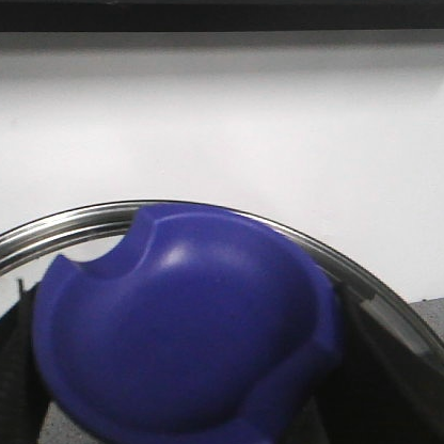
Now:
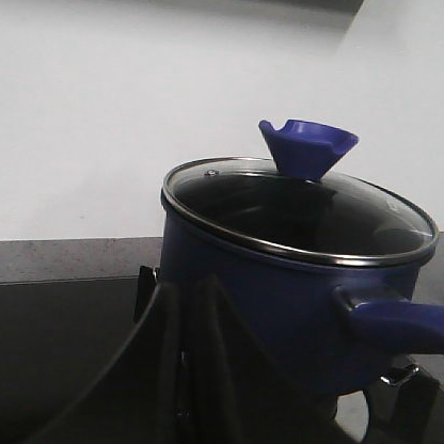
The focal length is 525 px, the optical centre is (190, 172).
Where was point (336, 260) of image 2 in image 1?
out of view
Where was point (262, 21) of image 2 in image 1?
[333, 79]
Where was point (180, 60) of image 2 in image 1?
[226, 142]
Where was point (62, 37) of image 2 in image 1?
[68, 138]
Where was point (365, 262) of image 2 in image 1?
out of view
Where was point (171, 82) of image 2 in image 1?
[214, 171]
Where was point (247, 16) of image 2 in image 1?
[313, 75]
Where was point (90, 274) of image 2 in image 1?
hidden
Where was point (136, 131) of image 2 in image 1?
hidden
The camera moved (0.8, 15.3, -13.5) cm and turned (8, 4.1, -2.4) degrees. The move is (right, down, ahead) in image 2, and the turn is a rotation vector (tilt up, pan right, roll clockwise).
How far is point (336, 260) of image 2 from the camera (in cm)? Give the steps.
In image 1: out of view, so can't triangulate
Estimated depth ≈ 25.3 cm
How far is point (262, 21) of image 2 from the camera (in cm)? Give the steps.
In image 1: (333, 79)
Lens distortion: small
Corrected for the turn = (333, 79) rotated by (-8, -4.1, 2.4) degrees = (294, 159)
Disparity in y = 159 − 21 = 138 px
Pixels from centre = 159 − 172 = -13 px
Depth = (focal length × move down − pixels from centre × move ahead) / disparity = (525 × 15.3 − (-13) × (-13.5)) / 138 = (8032.5 − 175.5) / 138 = 7857 / 138 = 56.9 cm
